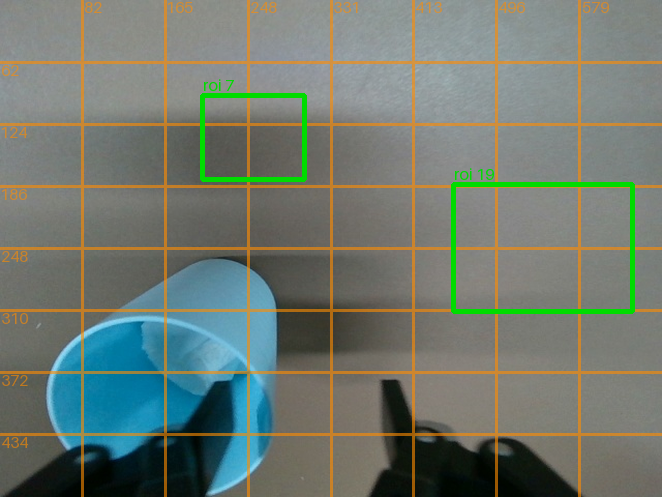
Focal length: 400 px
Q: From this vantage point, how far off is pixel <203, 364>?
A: It's roughly 19 centimeters from the lens.
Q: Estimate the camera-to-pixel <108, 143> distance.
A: Estimated at 19 centimeters.
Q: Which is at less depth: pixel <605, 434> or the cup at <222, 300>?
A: The nearer one is the cup at <222, 300>.
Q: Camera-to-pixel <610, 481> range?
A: That's 25 centimeters.
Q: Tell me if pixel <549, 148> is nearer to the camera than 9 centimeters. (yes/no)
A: no
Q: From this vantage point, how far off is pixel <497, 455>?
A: Around 10 centimeters.
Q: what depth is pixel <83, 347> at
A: It's roughly 15 centimeters from the lens.
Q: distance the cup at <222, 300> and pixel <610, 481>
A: The distance is about 27 centimeters.
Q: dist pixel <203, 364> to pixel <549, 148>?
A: Just about 20 centimeters.
